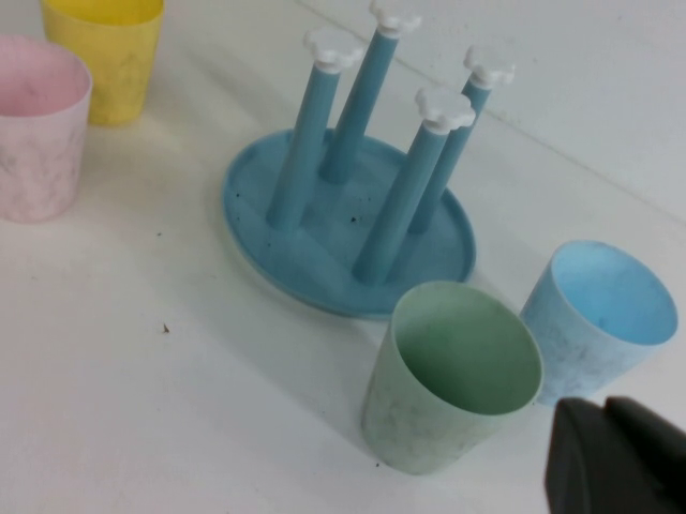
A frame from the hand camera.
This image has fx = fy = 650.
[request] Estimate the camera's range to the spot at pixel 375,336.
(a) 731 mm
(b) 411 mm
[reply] b
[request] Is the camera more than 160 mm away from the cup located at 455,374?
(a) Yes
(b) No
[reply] a
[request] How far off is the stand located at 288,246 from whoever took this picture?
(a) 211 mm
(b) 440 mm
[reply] b
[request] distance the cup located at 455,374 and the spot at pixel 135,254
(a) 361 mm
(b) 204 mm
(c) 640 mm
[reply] b
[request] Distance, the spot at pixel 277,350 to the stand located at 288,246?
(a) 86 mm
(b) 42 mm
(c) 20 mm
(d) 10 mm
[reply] a
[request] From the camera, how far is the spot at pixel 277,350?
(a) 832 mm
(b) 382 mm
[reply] b
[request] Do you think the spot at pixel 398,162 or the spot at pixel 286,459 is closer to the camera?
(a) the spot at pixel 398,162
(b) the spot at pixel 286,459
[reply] b
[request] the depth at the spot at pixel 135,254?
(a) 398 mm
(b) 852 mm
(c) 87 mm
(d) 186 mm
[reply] a
